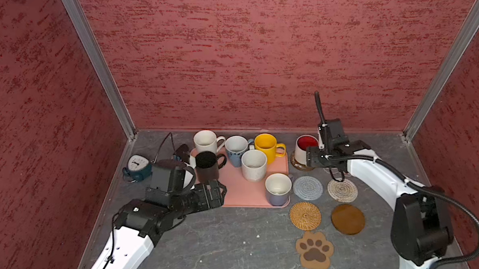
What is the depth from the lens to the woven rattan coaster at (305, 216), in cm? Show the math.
Edge pixels: (294, 205), (316, 226)
Physical span ≈ 10.0 cm
Span in pixels = √((316 − 294)² + (226 − 205)²) = 30 px
Focal length ≈ 290 px
Depth = focal length × physical span / span in pixels = 290 × 10.0 / 30 = 96.7 cm
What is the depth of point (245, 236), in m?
0.947
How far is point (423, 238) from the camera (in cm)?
53.0
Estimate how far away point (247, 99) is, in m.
1.139
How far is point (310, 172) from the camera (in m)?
1.107
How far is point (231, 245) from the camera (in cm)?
92.7
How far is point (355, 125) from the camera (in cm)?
124.9
